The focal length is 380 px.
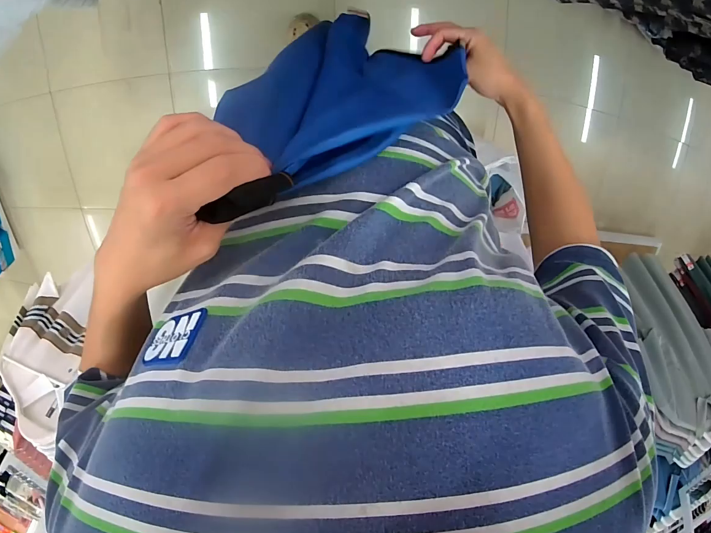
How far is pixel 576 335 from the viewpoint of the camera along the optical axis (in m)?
0.232

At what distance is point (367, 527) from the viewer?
0.141 metres

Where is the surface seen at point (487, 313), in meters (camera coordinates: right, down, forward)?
(0.075, 0.026, 0.203)

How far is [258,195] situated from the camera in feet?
0.724

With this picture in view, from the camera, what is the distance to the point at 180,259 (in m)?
0.220

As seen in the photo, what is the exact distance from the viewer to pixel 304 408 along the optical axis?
17.7cm

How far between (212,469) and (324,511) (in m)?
0.059

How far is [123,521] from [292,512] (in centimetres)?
9.6

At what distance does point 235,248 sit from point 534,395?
8.76 inches

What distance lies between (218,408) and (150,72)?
1424 mm

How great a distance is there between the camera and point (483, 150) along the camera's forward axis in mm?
1235

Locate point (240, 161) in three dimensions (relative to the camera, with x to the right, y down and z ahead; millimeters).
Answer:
(-64, -60, 201)

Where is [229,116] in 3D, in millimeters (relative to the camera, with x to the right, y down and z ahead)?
(-97, -121, 274)

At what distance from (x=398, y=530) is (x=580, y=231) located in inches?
13.14

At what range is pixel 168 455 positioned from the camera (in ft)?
0.523

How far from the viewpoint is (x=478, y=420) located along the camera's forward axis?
0.554 ft

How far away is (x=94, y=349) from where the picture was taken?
0.275 meters
